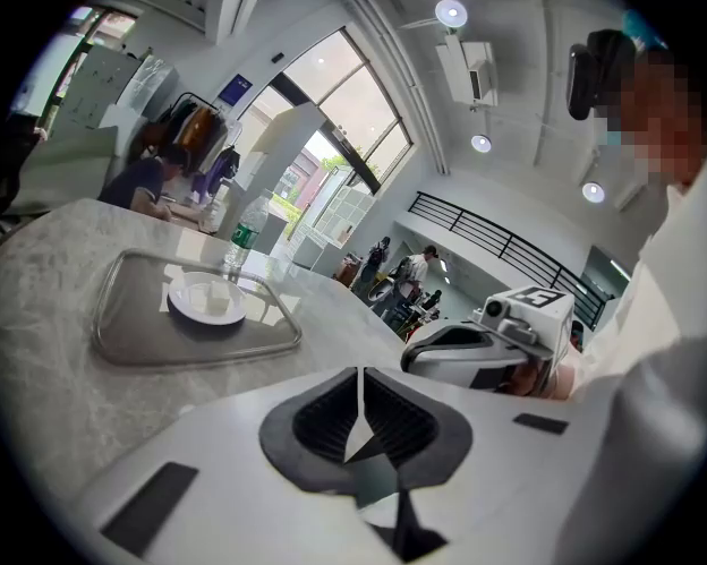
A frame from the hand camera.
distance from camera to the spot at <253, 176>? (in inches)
53 inches
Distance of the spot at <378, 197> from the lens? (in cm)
419 centimetres
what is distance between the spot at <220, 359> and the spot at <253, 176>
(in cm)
179 centimetres
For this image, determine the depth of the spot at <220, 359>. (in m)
0.20 metres
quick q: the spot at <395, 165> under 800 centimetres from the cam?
yes
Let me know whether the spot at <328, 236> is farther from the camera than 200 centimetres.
yes
